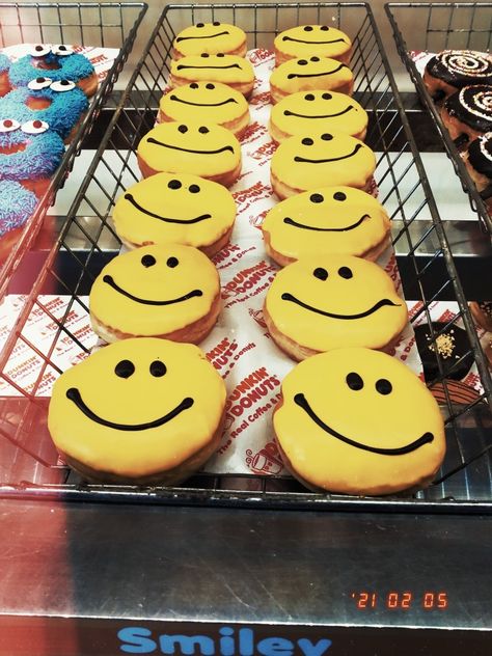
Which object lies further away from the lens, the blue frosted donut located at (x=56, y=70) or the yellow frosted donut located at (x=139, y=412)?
the blue frosted donut

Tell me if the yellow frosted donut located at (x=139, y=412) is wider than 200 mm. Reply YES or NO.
NO

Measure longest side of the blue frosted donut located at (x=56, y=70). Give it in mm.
81 mm

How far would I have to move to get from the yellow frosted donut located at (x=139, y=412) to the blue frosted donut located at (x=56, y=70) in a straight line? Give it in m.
0.538 m

